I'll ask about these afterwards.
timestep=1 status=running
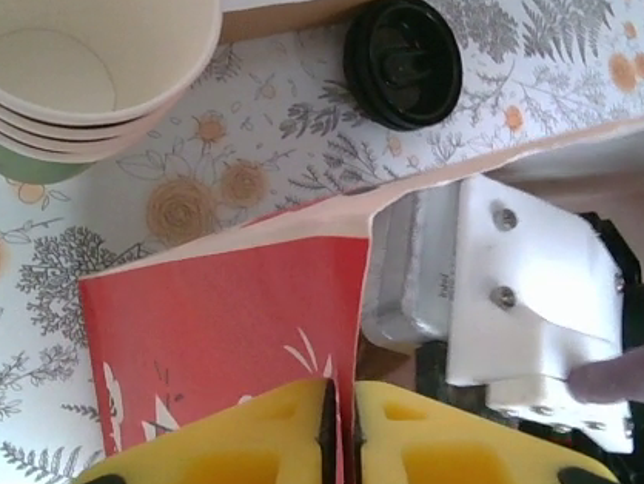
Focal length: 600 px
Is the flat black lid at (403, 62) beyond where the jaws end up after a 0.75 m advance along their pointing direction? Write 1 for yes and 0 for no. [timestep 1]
0
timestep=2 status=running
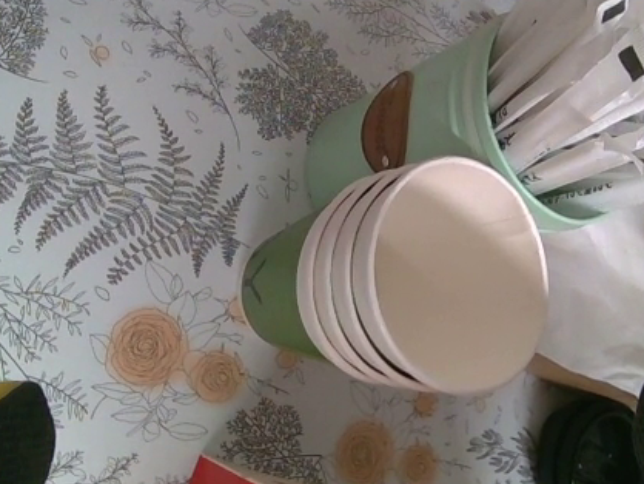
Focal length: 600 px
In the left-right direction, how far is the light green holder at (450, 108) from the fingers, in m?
right by 0.050
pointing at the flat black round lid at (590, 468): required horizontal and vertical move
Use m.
right by 0.184, then down by 0.295
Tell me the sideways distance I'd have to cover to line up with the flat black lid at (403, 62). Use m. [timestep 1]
right by 0.047
